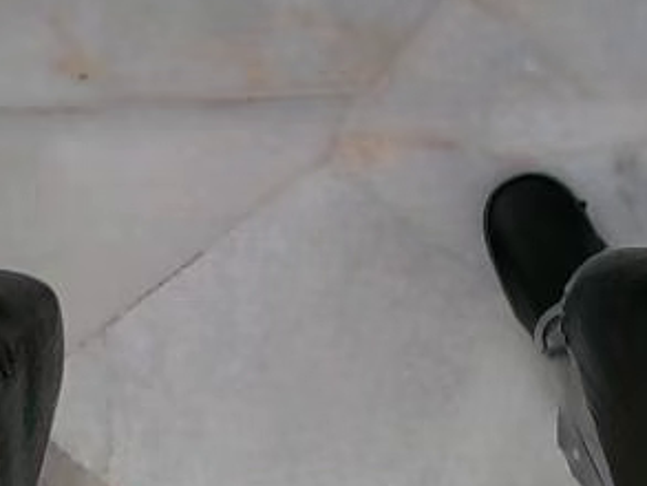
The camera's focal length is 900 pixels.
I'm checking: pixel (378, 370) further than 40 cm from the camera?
Yes.
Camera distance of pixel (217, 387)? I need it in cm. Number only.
67.3
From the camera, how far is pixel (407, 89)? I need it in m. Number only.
0.629
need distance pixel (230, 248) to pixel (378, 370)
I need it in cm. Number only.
14.0
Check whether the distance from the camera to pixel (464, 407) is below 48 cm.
No.
